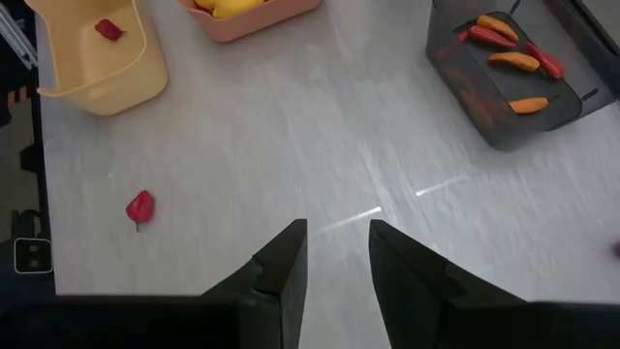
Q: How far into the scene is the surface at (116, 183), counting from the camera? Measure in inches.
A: 16.3 inches.
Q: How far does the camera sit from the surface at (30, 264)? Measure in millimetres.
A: 367 millimetres.
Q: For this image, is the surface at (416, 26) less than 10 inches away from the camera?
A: No.
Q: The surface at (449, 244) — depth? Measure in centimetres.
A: 34.4 centimetres.
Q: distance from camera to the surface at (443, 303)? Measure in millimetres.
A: 58 millimetres.
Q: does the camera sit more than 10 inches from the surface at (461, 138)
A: Yes.
